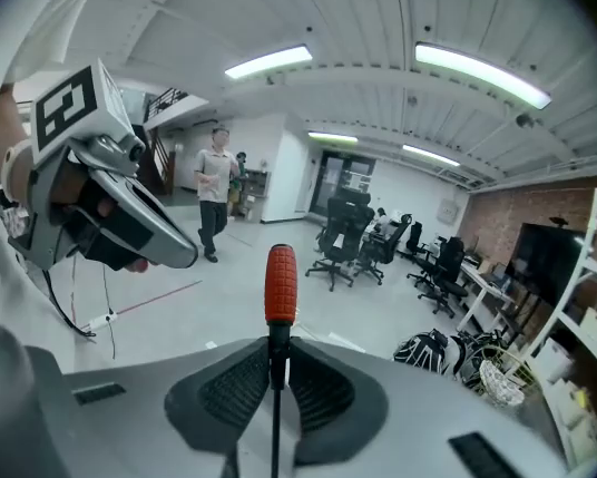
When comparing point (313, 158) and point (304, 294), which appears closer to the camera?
point (304, 294)

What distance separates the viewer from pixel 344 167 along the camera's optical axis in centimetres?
467.1

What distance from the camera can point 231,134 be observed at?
3729mm

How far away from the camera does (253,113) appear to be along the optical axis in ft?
11.248

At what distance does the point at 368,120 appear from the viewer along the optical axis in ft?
9.593

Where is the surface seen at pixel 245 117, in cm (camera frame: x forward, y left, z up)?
(351.7, 120.8, 296.8)

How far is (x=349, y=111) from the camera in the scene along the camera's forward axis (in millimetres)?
2795

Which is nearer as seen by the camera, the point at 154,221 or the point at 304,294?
the point at 154,221

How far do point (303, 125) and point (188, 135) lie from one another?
357.9 centimetres

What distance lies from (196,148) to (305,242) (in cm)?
429.9

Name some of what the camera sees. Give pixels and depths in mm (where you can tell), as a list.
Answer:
- screwdriver (279, 291): 112 mm
- person (217, 188)

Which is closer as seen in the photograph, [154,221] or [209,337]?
[154,221]

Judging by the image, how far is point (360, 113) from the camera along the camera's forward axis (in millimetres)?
2721

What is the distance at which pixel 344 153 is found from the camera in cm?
457.9

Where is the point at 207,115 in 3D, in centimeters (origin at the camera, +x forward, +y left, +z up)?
(356.9, 228.9, 332.9)

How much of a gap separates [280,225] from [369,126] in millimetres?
2964

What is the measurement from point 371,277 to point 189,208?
353.6 cm

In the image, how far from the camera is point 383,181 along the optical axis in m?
4.317
